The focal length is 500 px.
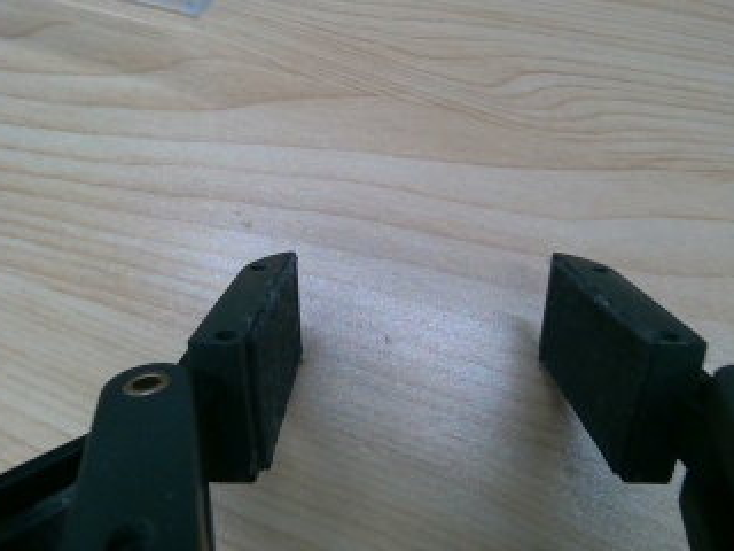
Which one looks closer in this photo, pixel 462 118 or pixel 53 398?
pixel 53 398

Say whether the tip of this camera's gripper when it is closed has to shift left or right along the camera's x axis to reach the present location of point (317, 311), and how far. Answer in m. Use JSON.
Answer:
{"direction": "left", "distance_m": 0.024}

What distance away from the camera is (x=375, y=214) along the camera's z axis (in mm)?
128

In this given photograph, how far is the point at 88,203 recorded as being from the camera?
0.132 metres

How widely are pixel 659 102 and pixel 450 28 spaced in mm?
69

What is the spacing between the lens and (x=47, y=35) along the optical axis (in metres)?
0.165

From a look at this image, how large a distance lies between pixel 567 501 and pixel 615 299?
1.74 inches

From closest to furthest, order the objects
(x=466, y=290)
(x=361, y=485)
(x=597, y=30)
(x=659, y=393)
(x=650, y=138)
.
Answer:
(x=659, y=393) < (x=361, y=485) < (x=466, y=290) < (x=650, y=138) < (x=597, y=30)

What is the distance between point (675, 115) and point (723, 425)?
11.7 cm

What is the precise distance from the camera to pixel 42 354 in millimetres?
112

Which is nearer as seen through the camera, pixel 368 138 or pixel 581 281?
pixel 581 281

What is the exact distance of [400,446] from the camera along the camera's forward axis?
0.101 metres

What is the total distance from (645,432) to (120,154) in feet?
0.460

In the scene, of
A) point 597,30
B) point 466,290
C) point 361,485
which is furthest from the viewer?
point 597,30

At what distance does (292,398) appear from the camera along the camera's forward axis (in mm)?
107

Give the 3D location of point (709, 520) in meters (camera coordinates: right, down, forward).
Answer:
(0.043, 0.031, 0.061)

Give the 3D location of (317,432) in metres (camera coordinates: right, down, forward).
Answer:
(-0.010, 0.032, 0.102)

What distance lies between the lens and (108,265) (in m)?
0.123

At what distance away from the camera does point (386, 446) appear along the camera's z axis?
0.331 ft

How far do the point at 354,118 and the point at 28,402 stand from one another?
10.6 cm

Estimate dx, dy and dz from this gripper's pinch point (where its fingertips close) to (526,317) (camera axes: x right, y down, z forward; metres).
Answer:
(0.024, 0.003, 0.002)

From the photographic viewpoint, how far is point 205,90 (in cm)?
15.1

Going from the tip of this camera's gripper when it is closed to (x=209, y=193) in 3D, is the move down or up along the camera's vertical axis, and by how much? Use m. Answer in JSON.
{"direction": "up", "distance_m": 0.028}

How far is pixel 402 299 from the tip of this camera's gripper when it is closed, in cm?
0.6

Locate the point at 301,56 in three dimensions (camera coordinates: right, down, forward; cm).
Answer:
(-2.1, -6.9, 15.8)

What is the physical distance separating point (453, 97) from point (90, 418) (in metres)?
0.125

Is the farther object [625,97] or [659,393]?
[625,97]
